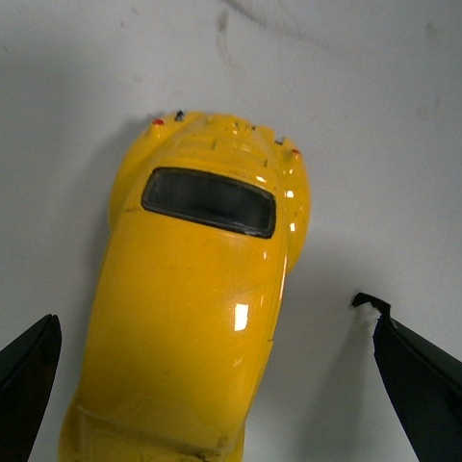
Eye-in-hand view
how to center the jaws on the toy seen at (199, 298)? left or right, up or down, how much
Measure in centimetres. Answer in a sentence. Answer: The alignment correction needed for the toy seen at (199, 298) in the gripper's own frame is 0.4 cm to the left and 2.3 cm up.
